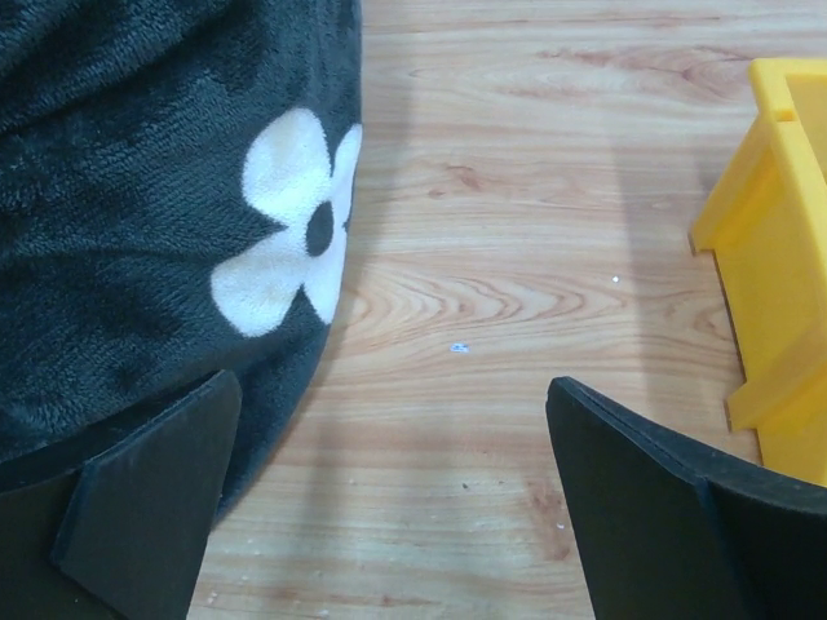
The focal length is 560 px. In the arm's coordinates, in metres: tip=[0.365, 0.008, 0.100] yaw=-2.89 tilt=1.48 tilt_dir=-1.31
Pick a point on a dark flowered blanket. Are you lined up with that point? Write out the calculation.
Dark flowered blanket: at (94, 149)
Spot straight below the gripper: (408, 488)
Gap right in the image ~ -0.065 m
Gap up in the image ~ 0.036 m
Image right, in the arm's axes = (cos(yaw), sin(yaw)) = (cos(-2.89), sin(-2.89)) = (-0.969, -0.249)
Image up, in the arm's axes = (-sin(yaw), cos(yaw)) = (0.249, -0.969)
Move = gap right * image right + gap up * image up = -0.065 * (-0.969, -0.249) + 0.036 * (0.249, -0.969) = (0.072, -0.019) m
New position = tip + move = (0.365, 0.008) + (0.072, -0.019) = (0.437, -0.011) m
Length of the move = sqrt(0.072**2 + (-0.019)**2) = 0.074 m
Lined up (within 0.02 m)? 0.074 >= 0.02, so no
